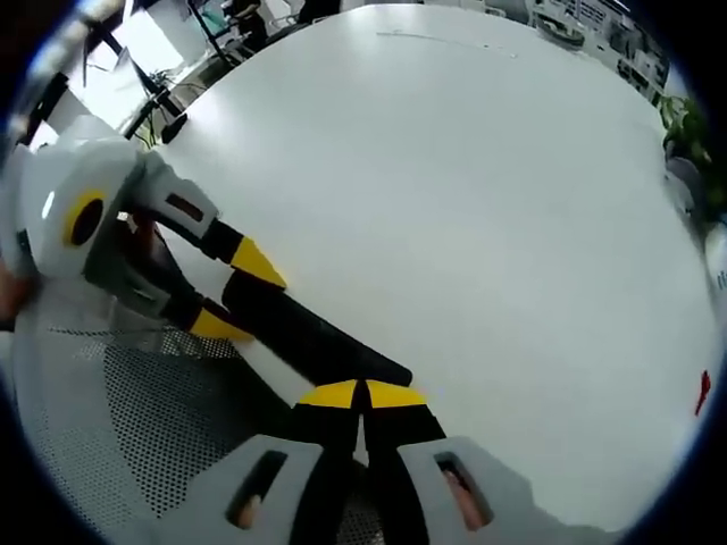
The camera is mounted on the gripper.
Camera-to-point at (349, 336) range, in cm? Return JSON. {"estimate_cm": 14.8}
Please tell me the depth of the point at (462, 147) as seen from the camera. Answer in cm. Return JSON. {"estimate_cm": 18.0}
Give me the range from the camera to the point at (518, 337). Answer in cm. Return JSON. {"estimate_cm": 12.7}
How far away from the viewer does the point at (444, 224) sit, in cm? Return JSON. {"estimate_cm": 16.2}
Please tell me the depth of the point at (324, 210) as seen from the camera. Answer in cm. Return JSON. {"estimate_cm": 18.7}
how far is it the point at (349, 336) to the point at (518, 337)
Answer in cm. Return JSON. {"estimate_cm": 11.1}
